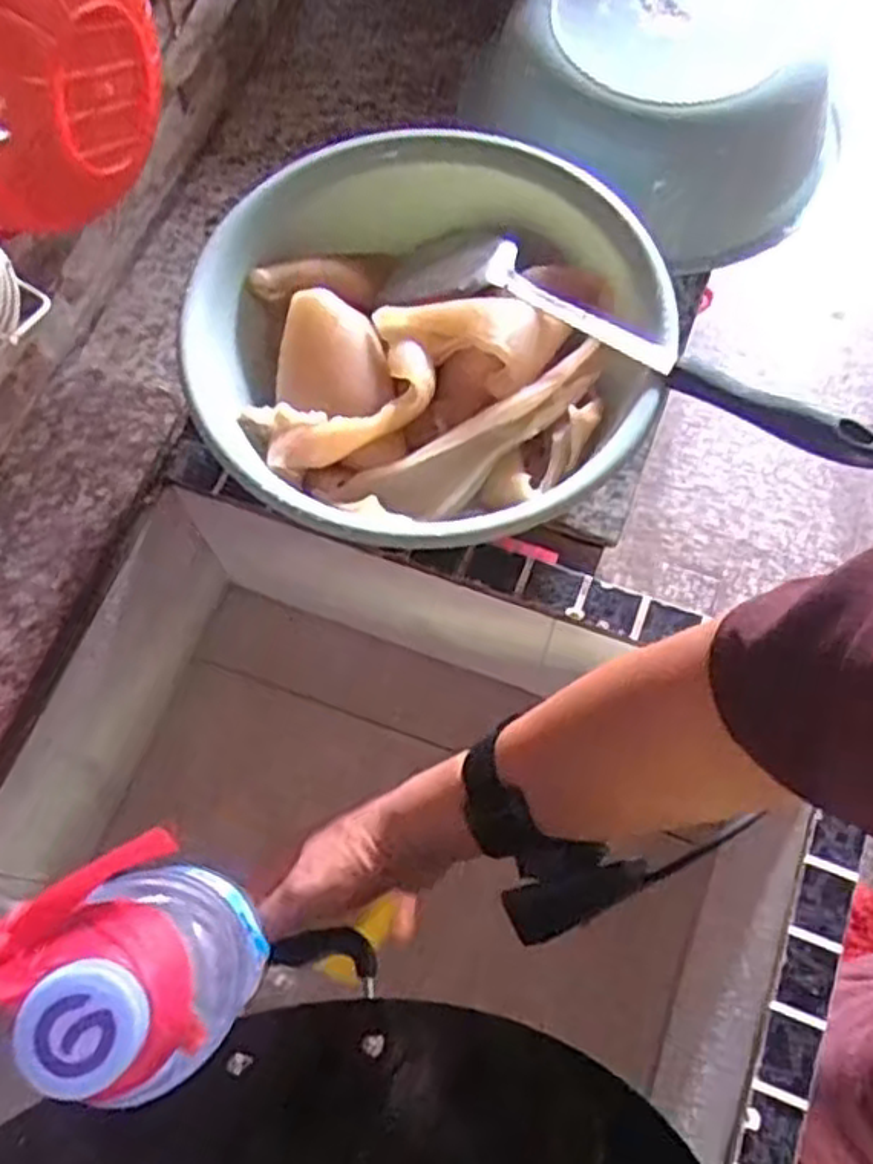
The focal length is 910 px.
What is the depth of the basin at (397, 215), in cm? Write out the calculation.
Opposite edges: (179, 337), (677, 337)
Physical size ≈ 33.2 cm
Size in pixels = 677 - 179 = 498 px
Distance = focal length × physical size / size in pixels = 910 × 33.2 / 498 = 60.7 cm
